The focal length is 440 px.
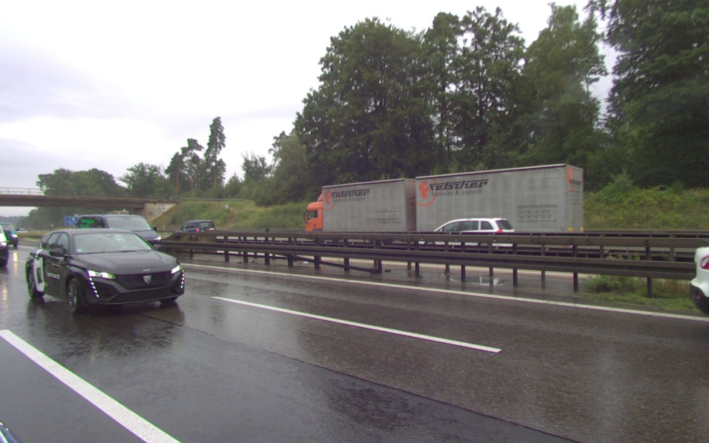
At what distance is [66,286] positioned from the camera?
7513 mm

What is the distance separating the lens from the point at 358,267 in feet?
43.4

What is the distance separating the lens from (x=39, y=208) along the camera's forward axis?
2844 inches

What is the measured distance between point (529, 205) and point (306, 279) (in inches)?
546

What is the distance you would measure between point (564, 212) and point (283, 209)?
41486 mm

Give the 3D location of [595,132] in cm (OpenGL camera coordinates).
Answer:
(2190, 786, -3999)

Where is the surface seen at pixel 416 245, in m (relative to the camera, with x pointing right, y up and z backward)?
(1.96, -0.73, -13.85)

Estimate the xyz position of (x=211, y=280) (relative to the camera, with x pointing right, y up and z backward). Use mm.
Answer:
(-3835, -1540, -11773)

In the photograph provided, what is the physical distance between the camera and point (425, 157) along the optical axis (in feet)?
168

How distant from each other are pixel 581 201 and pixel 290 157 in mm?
58103

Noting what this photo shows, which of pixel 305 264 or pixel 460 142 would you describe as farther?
pixel 460 142

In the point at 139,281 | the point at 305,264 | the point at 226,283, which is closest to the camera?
the point at 139,281

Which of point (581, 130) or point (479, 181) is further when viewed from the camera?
point (581, 130)

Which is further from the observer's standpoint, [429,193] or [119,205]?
[119,205]

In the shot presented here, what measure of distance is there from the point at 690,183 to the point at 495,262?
120 feet

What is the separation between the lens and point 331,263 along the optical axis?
1619cm

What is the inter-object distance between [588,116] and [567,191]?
26.9 metres

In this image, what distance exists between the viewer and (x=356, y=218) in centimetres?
2916

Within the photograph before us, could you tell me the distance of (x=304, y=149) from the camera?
71.8m

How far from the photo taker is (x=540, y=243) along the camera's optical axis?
9.71 meters

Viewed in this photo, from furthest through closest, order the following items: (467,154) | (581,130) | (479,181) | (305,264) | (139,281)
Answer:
(467,154)
(581,130)
(479,181)
(305,264)
(139,281)

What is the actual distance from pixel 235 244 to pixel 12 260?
10554 mm

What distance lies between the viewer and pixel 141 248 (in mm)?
9164
